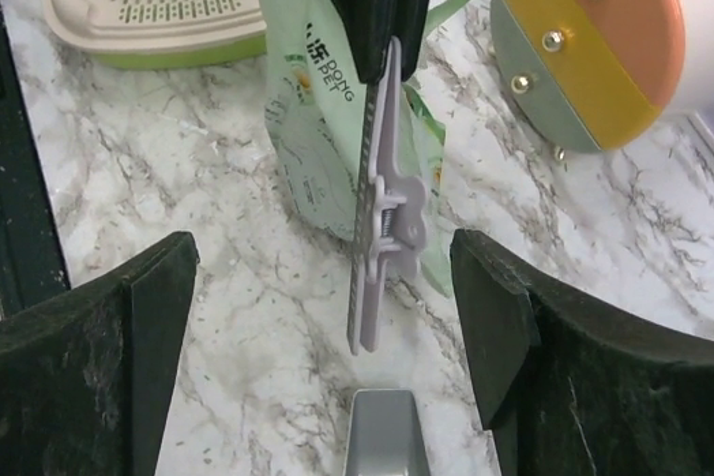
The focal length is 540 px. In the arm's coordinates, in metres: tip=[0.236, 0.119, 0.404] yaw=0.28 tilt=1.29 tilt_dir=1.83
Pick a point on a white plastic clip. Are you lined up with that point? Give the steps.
White plastic clip: pixel (390, 222)
Going straight down, the gripper lands at: (308, 359)
Offset right in the image ≈ 0.031 m
Offset up in the image ≈ 0.029 m
Image right, in the arm's axes = (cos(yaw), sin(yaw)) = (cos(0.28), sin(0.28)) = (0.961, 0.276)
Image up, in the arm's axes = (-sin(yaw), cos(yaw)) = (-0.276, 0.961)
Move = offset right · image right + offset up · image up = 0.031 · (0.961, 0.276) + 0.029 · (-0.276, 0.961) = (0.022, 0.036) m
Target = tip + move = (0.236, 0.119) + (0.022, 0.036) = (0.258, 0.155) m
Distance to move = √(0.022² + 0.036²) = 0.042 m
Lined up (within 0.02 m)? 0.042 ≥ 0.02, so no
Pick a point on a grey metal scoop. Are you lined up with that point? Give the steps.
Grey metal scoop: pixel (387, 461)
Going straight down, the gripper lands at: (308, 359)
Offset right in the image ≈ 0.073 m
Offset up in the image ≈ -0.089 m
Image right, in the arm's axes = (cos(yaw), sin(yaw)) = (cos(0.28), sin(0.28)) = (0.961, 0.276)
Image up, in the arm's axes = (-sin(yaw), cos(yaw)) = (-0.276, 0.961)
Move = offset right · image right + offset up · image up = 0.073 · (0.961, 0.276) + (-0.089) · (-0.276, 0.961) = (0.095, -0.065) m
Target = tip + move = (0.236, 0.119) + (0.095, -0.065) = (0.331, 0.054) m
Distance to move = √(0.095² + (-0.065)²) = 0.115 m
Lined up (within 0.02 m)? 0.115 ≥ 0.02, so no
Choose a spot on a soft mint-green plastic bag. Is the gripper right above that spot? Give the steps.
Soft mint-green plastic bag: pixel (314, 111)
Going straight down, the gripper lands at: (308, 359)
Offset right in the image ≈ 0.001 m
Offset up in the image ≈ 0.168 m
Image right, in the arm's axes = (cos(yaw), sin(yaw)) = (cos(0.28), sin(0.28)) = (0.961, 0.276)
Image up, in the arm's axes = (-sin(yaw), cos(yaw)) = (-0.276, 0.961)
Move = offset right · image right + offset up · image up = 0.001 · (0.961, 0.276) + 0.168 · (-0.276, 0.961) = (-0.045, 0.162) m
Target = tip + move = (0.236, 0.119) + (-0.045, 0.162) = (0.191, 0.281) m
Distance to move = √((-0.045)² + 0.162²) = 0.168 m
Lined up (within 0.02 m)? 0.168 ≥ 0.02, so no
